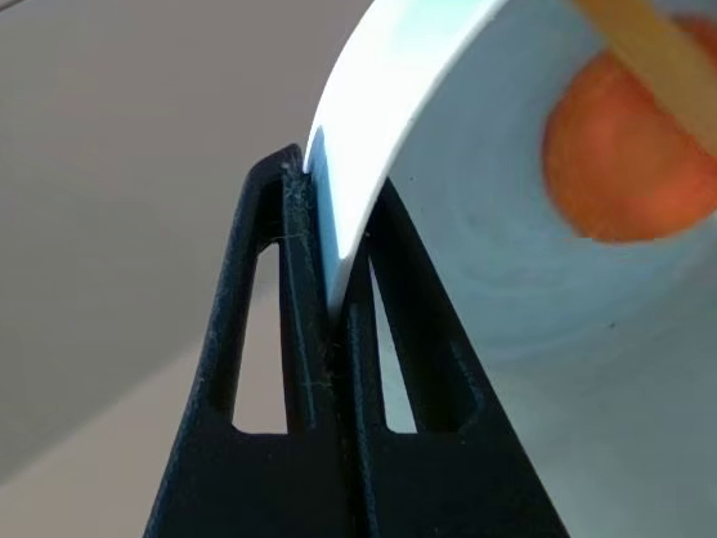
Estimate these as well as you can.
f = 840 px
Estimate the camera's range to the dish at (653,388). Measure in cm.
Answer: 19.9 cm
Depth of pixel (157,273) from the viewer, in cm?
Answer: 34.8 cm
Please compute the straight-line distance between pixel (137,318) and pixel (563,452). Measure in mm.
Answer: 200 mm
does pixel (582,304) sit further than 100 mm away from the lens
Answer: Yes
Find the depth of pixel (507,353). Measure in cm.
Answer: 19.6 cm
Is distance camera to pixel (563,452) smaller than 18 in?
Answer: Yes
